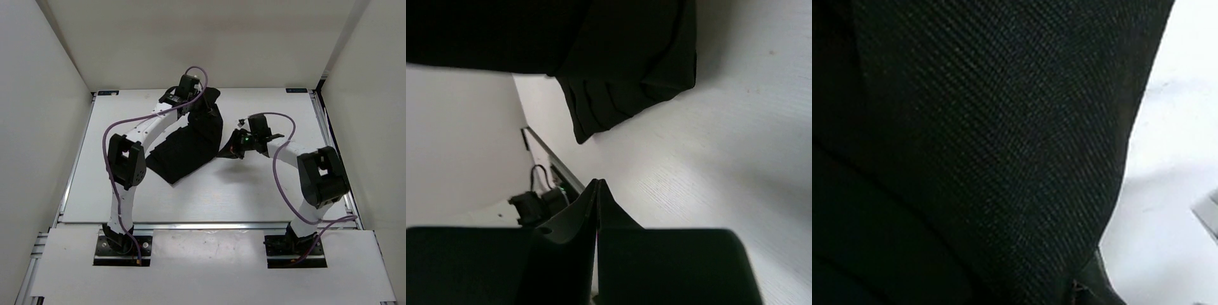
Which is closer: the surface at (1207, 26), the surface at (944, 151)?
Answer: Looks like the surface at (944, 151).
I need to know if the surface at (1078, 150) is closer than 200 millimetres to the camera.
Answer: yes
What is the depth value of the clothing at (909, 85)? A rough figure will do.
Answer: Looks like 98 millimetres.
please estimate depth for the surface at (923, 160)
A rough figure will do.
Answer: Maybe 99 millimetres.
